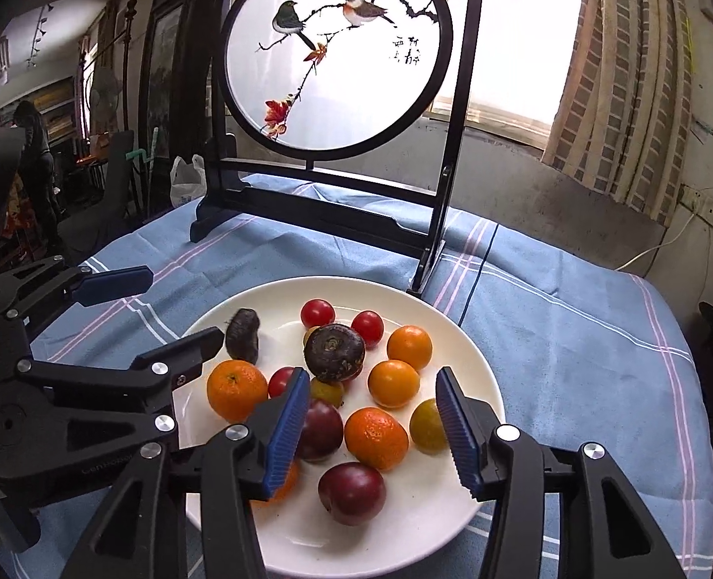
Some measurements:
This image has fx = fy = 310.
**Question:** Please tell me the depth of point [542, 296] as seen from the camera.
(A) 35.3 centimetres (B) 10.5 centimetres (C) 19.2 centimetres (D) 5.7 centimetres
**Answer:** A

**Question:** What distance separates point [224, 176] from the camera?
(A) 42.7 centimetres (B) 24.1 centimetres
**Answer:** A

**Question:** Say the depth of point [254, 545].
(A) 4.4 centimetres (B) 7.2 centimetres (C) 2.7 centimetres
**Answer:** A

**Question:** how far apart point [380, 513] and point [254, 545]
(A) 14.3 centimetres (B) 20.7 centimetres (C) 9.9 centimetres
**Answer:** A

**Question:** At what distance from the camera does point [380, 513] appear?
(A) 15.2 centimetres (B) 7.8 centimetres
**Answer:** A

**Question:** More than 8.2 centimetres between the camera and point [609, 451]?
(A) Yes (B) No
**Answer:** A

